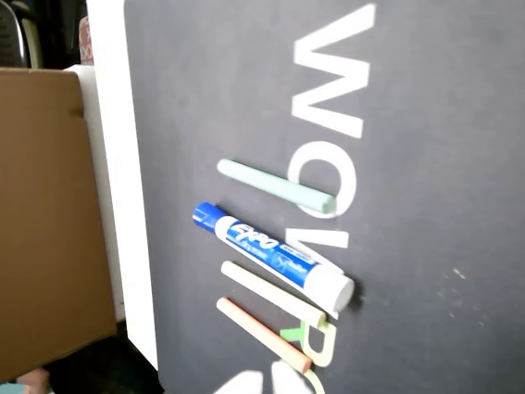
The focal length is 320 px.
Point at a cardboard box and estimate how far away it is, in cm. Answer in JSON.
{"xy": [23, 223], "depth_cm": 40.4}
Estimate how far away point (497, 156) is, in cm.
10.9
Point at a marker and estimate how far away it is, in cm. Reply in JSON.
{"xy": [273, 257], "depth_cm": 17.4}
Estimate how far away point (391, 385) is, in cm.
16.0
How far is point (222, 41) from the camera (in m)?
0.187
